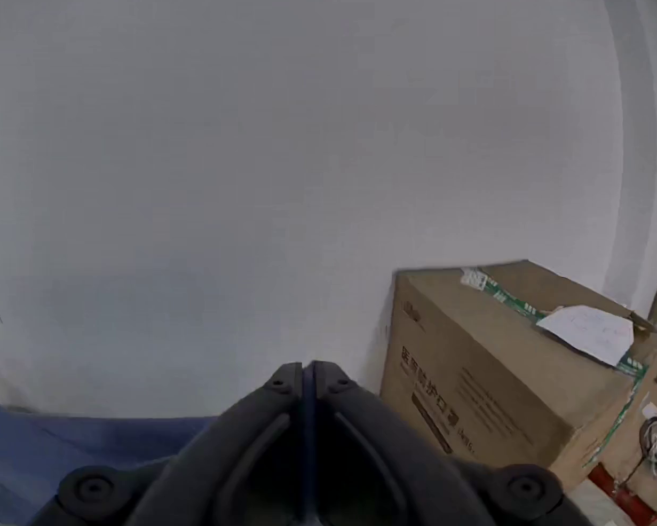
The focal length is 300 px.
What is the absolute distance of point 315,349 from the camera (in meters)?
0.86

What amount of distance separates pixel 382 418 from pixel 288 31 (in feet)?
2.53

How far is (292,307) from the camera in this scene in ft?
2.62

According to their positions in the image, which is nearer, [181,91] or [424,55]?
[181,91]

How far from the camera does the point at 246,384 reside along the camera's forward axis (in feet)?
2.75

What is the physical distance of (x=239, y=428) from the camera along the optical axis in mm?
70

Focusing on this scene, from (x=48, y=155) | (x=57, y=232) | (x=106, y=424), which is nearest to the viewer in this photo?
(x=48, y=155)

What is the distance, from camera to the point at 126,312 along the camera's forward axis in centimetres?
68.4

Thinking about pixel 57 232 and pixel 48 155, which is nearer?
pixel 48 155

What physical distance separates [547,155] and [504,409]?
2.873ft

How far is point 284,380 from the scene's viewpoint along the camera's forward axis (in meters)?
0.10

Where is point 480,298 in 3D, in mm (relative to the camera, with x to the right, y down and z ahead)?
(383, 92, 705)

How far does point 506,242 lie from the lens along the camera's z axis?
2.972 feet

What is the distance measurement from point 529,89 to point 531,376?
88.9 cm

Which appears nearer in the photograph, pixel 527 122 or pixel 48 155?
pixel 48 155

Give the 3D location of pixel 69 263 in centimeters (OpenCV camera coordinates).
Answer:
(-67.6, 1.3, 60.2)

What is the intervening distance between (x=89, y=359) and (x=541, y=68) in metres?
1.75

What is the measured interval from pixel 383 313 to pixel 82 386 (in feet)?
3.25

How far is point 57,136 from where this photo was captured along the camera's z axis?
49.8cm

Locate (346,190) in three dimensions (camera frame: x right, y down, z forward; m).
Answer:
(0.045, -0.178, 0.732)

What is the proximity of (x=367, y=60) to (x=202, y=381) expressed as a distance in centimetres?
98.3

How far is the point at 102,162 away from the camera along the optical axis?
0.56 meters

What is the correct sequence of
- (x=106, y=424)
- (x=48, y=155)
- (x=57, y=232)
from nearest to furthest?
(x=48, y=155), (x=57, y=232), (x=106, y=424)
